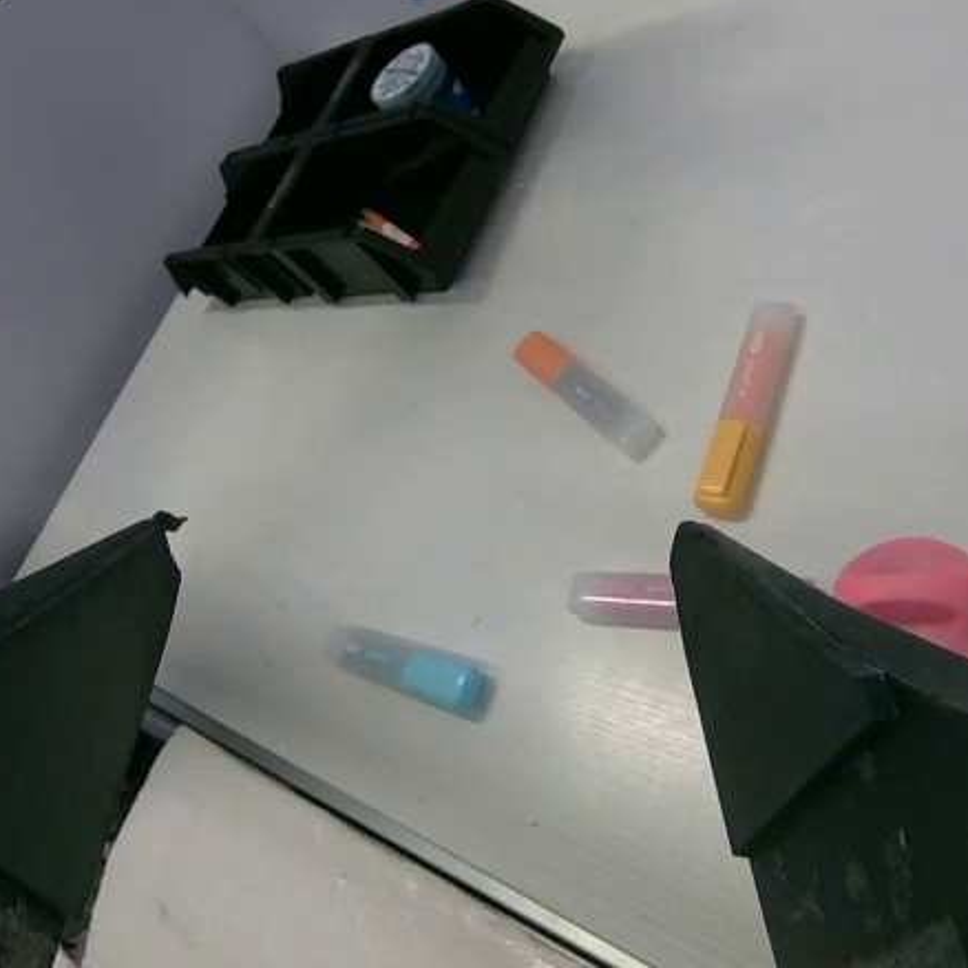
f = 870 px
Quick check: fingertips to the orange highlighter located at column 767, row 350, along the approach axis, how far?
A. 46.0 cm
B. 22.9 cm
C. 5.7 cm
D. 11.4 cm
B
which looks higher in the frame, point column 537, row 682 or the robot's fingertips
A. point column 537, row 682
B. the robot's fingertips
B
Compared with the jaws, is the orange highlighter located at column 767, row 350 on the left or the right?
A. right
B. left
A
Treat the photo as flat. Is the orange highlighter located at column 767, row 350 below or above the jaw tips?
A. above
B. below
A
